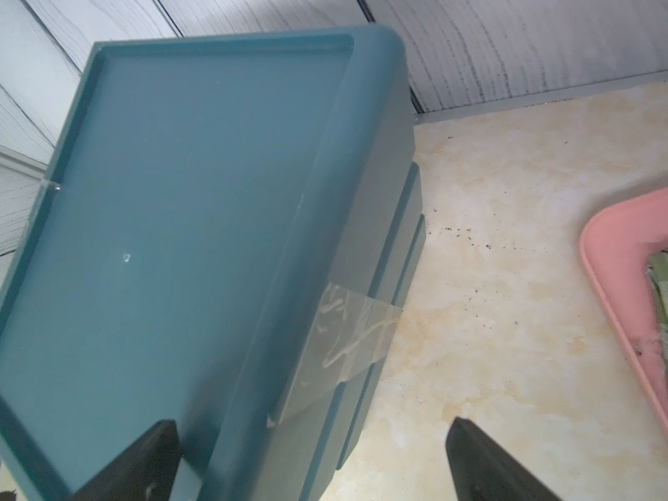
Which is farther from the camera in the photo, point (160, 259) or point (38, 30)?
point (38, 30)

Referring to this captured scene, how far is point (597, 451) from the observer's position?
8.77 inches

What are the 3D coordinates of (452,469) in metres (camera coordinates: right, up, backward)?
(0.038, -0.067, -0.091)

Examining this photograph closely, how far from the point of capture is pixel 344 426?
7.40 inches

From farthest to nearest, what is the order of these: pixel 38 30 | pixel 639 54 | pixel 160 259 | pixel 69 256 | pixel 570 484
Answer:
pixel 38 30
pixel 639 54
pixel 570 484
pixel 69 256
pixel 160 259

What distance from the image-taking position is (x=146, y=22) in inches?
11.43

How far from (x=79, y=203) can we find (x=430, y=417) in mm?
306

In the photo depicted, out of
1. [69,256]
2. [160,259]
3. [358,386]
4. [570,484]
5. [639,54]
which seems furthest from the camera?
[639,54]

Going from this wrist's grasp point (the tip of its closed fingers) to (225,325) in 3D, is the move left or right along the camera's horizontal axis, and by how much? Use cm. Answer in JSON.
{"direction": "left", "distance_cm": 3.4}

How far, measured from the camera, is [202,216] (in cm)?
11.2

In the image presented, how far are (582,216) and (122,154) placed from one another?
34.8cm

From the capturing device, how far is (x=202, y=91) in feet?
0.418

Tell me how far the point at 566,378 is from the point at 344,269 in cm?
24.6

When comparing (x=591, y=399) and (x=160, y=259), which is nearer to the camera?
(x=160, y=259)

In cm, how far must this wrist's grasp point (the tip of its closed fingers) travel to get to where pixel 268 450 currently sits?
1.7

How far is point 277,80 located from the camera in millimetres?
114

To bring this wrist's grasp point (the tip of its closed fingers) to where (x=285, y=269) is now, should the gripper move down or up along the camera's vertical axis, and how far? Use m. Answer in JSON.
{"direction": "up", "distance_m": 0.050}

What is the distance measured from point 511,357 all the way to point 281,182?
0.839 feet

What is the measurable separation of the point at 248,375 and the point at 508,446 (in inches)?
10.27

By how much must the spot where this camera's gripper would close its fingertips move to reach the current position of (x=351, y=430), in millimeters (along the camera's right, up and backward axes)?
(19, -76, -122)

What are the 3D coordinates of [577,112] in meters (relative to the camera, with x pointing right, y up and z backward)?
(0.228, 0.121, -0.288)

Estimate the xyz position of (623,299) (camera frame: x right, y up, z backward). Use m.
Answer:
(0.229, -0.036, -0.238)

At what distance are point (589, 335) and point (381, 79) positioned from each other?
0.268 meters

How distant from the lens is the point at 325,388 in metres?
0.122

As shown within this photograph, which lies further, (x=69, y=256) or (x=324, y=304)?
(x=69, y=256)

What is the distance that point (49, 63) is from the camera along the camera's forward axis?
0.335 metres

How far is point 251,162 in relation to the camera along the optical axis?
4.31 inches
